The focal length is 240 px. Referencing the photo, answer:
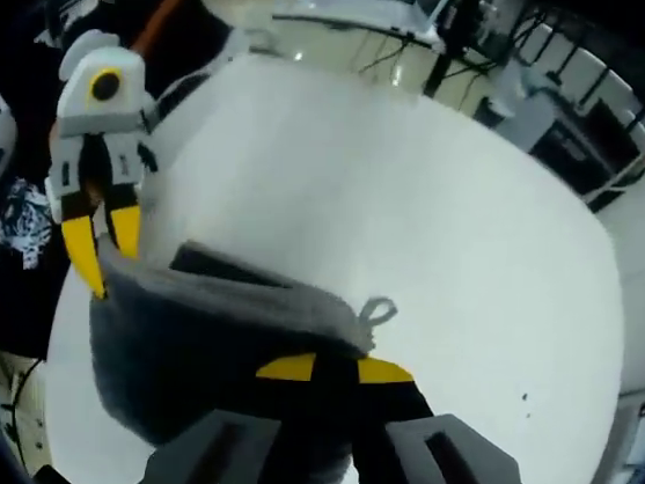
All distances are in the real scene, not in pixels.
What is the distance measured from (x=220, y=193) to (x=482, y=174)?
0.373m

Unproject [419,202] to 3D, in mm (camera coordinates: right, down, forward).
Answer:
(115, -47, 273)

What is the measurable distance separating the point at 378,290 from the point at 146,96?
0.646 metres

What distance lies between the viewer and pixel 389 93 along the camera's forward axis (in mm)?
370

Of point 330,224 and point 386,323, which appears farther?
point 330,224

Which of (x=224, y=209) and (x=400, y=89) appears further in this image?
(x=400, y=89)

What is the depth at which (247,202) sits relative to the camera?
245mm

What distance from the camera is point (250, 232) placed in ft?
0.761

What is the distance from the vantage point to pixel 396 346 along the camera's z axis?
204mm

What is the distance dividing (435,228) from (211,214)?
0.247m

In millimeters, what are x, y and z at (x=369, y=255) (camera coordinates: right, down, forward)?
(46, 13, 237)

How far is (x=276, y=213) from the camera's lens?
24.4 cm

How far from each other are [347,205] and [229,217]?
4.86 inches

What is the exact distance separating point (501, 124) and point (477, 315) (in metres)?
2.203

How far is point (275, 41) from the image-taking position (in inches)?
26.42

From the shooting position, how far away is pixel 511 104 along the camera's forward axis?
4.468 feet

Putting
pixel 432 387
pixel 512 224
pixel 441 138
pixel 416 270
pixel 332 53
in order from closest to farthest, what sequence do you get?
pixel 432 387, pixel 416 270, pixel 512 224, pixel 441 138, pixel 332 53

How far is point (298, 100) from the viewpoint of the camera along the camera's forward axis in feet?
1.072

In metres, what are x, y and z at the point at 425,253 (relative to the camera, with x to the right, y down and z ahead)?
(0.110, 0.012, 0.247)

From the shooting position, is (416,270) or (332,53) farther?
(332,53)

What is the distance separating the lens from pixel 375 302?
0.218 metres

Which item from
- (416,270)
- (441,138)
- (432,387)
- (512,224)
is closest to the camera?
(432,387)

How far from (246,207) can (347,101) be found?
0.791ft
